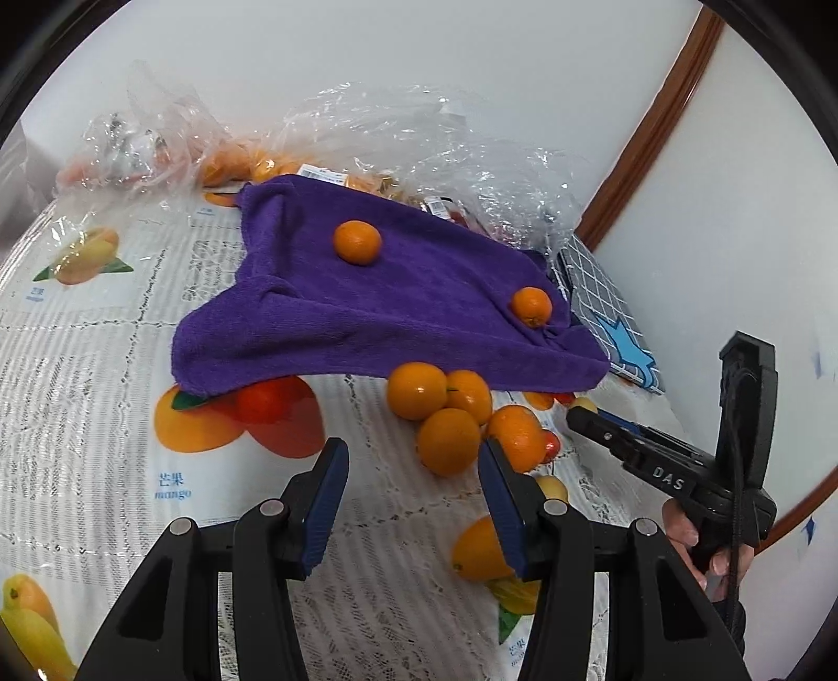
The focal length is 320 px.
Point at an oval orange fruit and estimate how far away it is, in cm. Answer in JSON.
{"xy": [513, 424], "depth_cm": 17.1}
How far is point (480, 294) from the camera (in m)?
0.327
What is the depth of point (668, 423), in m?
0.382
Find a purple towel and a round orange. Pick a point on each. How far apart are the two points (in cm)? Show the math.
Purple towel: at (301, 310), depth ≈ 14.5 cm
Round orange: at (449, 436), depth ≈ 15.1 cm
Offset across the image ≈ 9.2 cm
Depth offset = 15.1 - 14.5 = 0.6 cm
Straight-line distance = sqrt(offset across the image^2 + depth offset^2) = sqrt(9.2^2 + 0.6^2) = 9.2 cm
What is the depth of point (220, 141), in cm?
23.0
